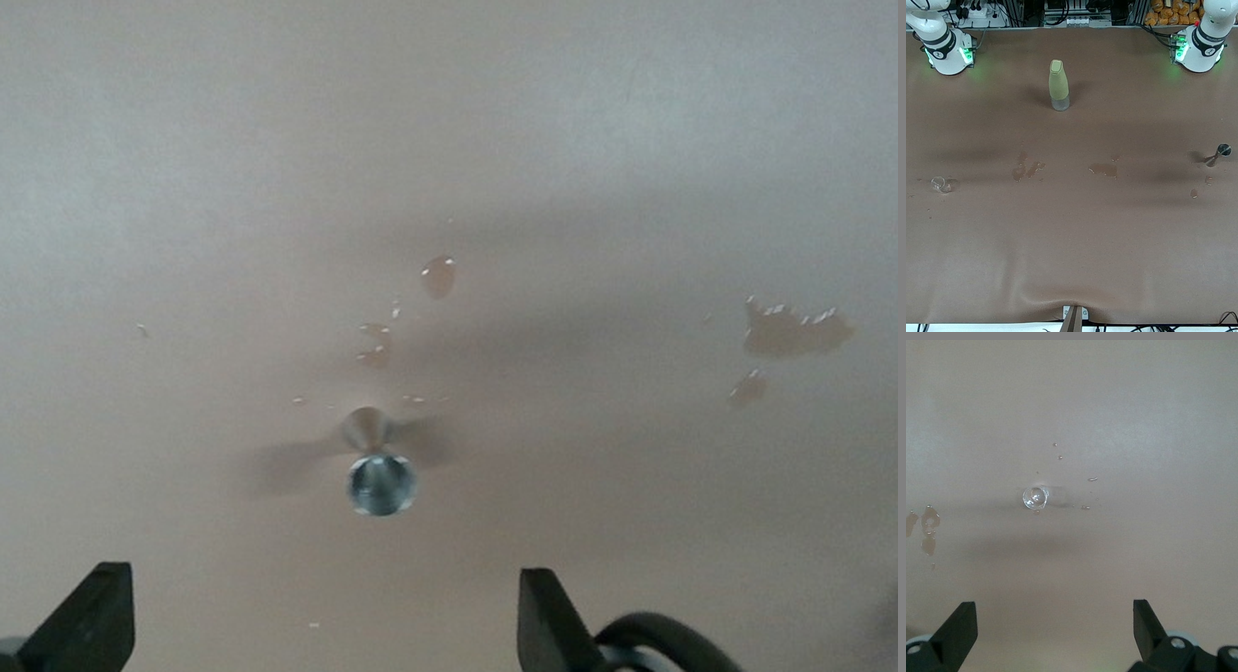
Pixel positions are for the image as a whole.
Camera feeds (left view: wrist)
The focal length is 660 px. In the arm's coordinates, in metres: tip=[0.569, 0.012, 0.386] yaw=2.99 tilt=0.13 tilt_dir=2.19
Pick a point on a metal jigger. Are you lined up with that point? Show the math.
Metal jigger: at (378, 479)
Where the gripper would land: (313, 342)
Offset right in the image ≈ 0.043 m
Offset up in the image ≈ -0.082 m
Image right, in the arm's axes = (cos(yaw), sin(yaw)) = (cos(2.99), sin(2.99)) = (-0.989, 0.151)
Image up, in the arm's axes = (-sin(yaw), cos(yaw)) = (-0.151, -0.989)
Move = offset right * image right + offset up * image up = 0.043 * (-0.989, 0.151) + (-0.082) * (-0.151, -0.989) = (-0.030, 0.088) m
New position = tip + move = (0.569, 0.012) + (-0.030, 0.088) = (0.539, 0.100) m
Distance to move = sqrt((-0.030)^2 + 0.088^2) = 0.093 m
Lined up (within 0.02 m)? 0.093 >= 0.02, so no
